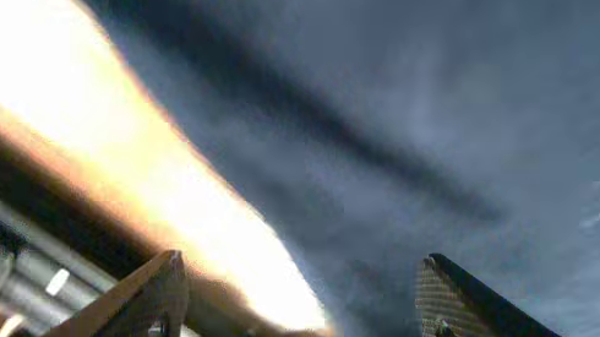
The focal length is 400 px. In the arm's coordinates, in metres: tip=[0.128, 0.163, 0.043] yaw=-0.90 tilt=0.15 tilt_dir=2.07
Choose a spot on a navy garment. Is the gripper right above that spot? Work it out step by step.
Navy garment: pixel (418, 64)
Spot straight below the gripper: (322, 167)
Error right in the picture ~ 0.029 m
Error up in the picture ~ 0.038 m
Picture right, in the arm's axes = (cos(yaw), sin(yaw)) = (cos(-0.90), sin(-0.90)) = (0.622, -0.783)
Picture up, in the arm's axes = (-sin(yaw), cos(yaw)) = (0.783, 0.622)
Move = error right * picture right + error up * picture up = 0.029 * (0.622, -0.783) + 0.038 * (0.783, 0.622) = (0.048, 0.001) m
New position = tip + move = (0.128, 0.163) + (0.048, 0.001) = (0.176, 0.164) m
Length of the move = sqrt(0.048**2 + 0.001**2) = 0.048 m
Lined up (within 0.02 m)? 0.048 >= 0.02, so no
